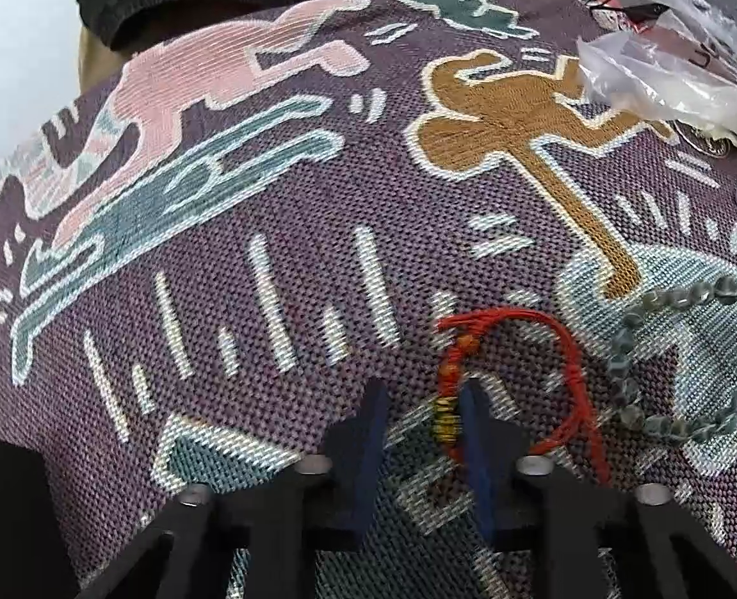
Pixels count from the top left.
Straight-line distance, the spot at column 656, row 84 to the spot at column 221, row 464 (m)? About 0.267 m apart.
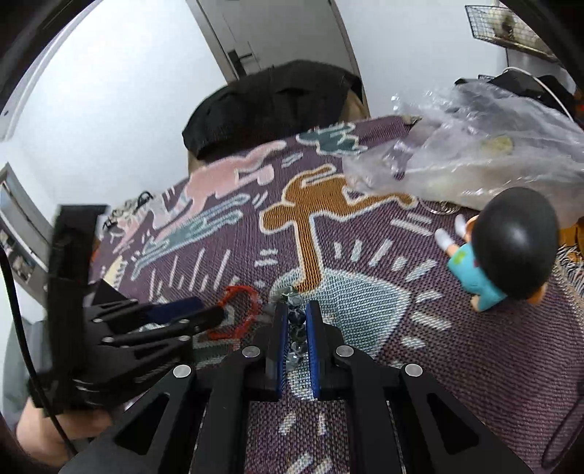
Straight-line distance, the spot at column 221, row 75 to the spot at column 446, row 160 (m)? About 1.603 m apart.
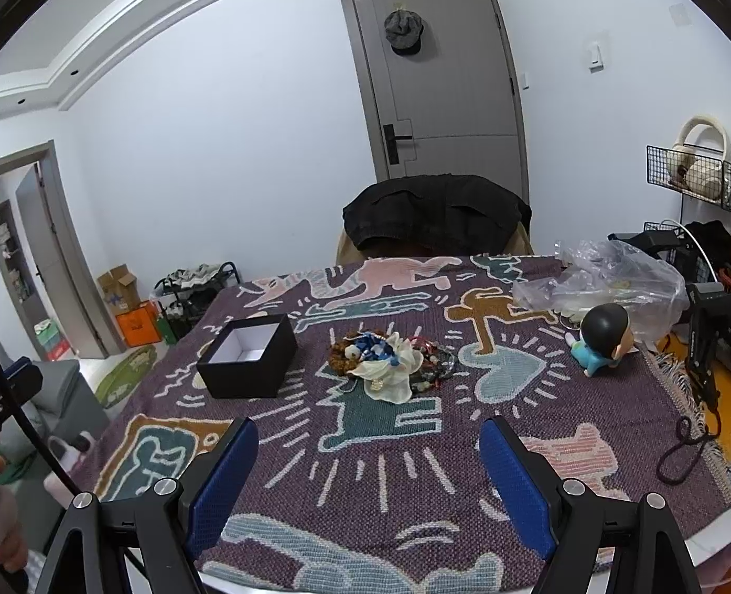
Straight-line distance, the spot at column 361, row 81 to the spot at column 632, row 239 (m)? About 1.644 m apart.
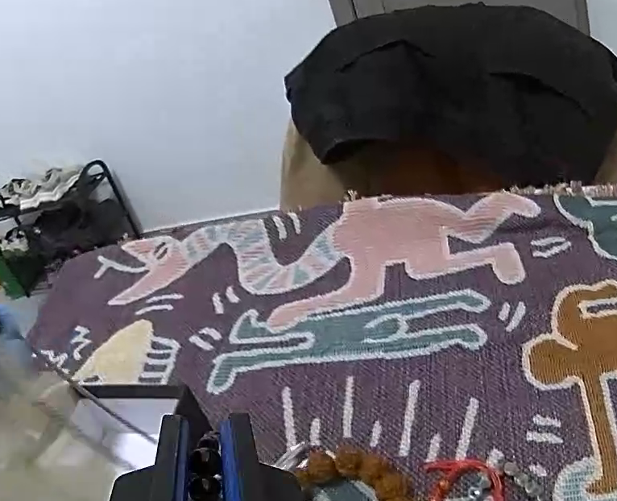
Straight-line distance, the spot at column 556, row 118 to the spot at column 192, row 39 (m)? About 1.380 m apart.
